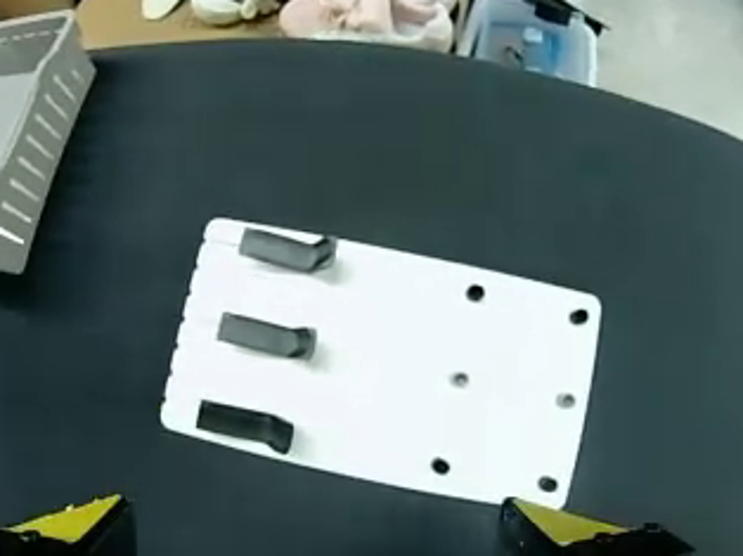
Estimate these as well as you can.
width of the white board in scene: 15.8 cm.
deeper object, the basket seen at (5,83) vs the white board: The basket.
